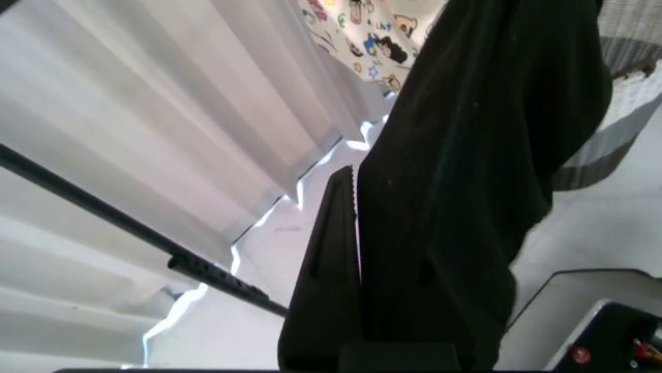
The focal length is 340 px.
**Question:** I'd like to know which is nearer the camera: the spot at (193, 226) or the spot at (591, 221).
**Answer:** the spot at (591, 221)

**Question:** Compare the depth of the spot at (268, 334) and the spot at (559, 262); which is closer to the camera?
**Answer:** the spot at (559, 262)

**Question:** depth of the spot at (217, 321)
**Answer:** approximately 1.4 meters

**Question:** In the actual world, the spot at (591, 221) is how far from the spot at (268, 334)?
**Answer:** approximately 1.1 meters

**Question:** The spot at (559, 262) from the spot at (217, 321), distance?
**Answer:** approximately 1.2 meters

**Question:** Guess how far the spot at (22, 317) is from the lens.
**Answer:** approximately 1.1 meters

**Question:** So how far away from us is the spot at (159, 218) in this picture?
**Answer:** approximately 1.2 meters

